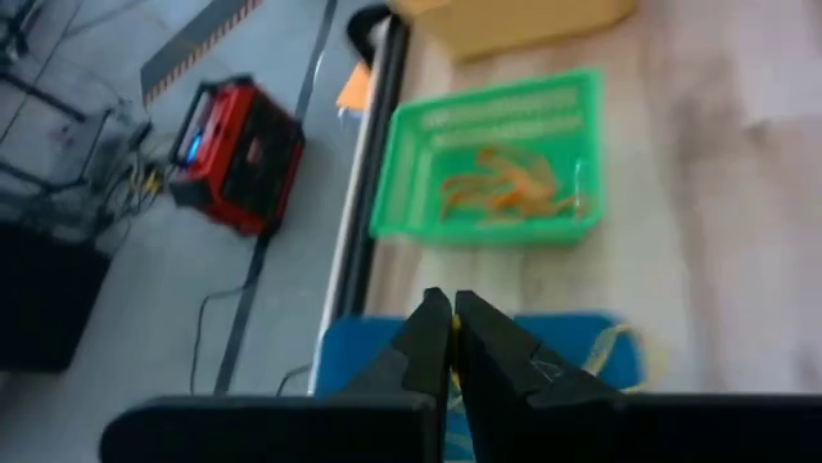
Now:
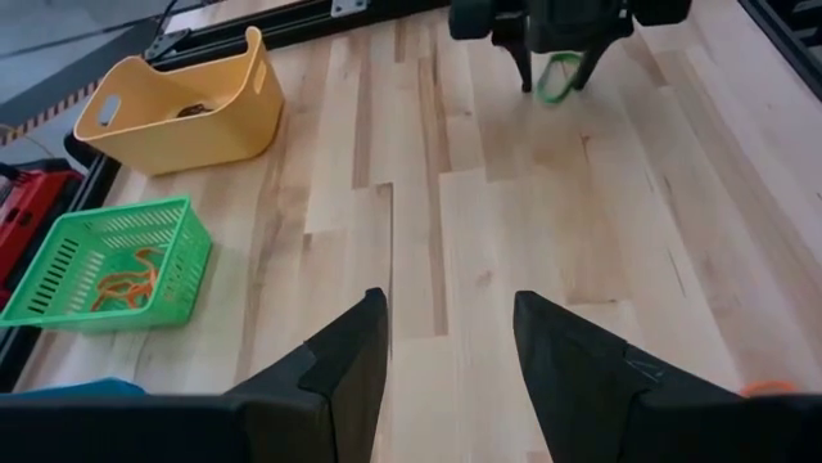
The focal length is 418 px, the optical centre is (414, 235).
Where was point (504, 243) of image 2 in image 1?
out of view
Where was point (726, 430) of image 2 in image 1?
on the gripper
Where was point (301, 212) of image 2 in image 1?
[729, 94]
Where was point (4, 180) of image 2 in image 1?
[207, 97]
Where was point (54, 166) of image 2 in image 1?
[243, 82]
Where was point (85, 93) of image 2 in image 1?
[245, 11]
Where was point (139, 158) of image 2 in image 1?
[462, 35]
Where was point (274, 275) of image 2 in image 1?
[712, 184]
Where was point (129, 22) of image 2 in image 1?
out of view
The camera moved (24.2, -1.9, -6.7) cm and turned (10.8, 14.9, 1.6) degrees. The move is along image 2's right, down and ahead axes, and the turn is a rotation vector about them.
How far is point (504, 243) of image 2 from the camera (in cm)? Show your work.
In image 1: out of view, so can't triangulate
Estimated depth: about 33.7 cm
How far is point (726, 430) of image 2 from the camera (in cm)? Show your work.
In image 1: it moves with the camera, so can't triangulate
Estimated depth: about 4.2 cm
